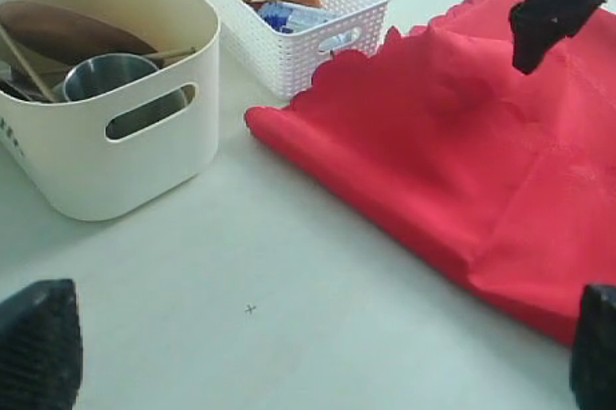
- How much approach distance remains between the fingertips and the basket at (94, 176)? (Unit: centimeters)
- Around 36.2 cm forward.
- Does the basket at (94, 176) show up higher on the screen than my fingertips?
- Yes.
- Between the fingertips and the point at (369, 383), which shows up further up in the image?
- In the image, the fingertips appear further up.
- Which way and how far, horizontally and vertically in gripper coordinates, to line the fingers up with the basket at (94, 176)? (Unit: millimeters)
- To line the gripper up with the basket at (94, 176) in its own frame, it should move 179 mm to the left and 121 mm down.
